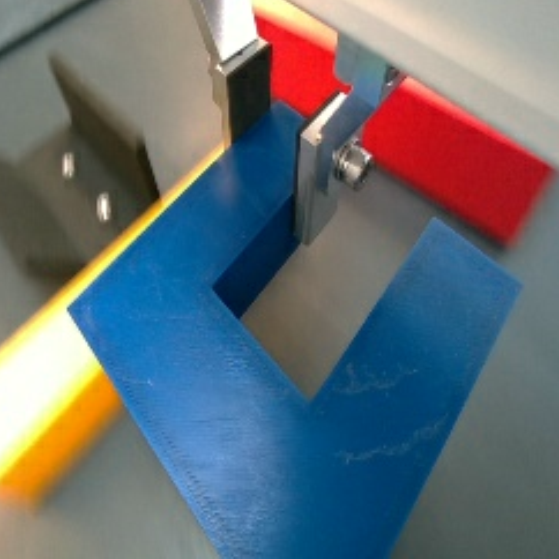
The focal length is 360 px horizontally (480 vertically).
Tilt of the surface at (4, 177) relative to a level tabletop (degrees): 52
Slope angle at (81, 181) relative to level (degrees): 2
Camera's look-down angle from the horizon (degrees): 56
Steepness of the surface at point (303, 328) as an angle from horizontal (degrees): 0
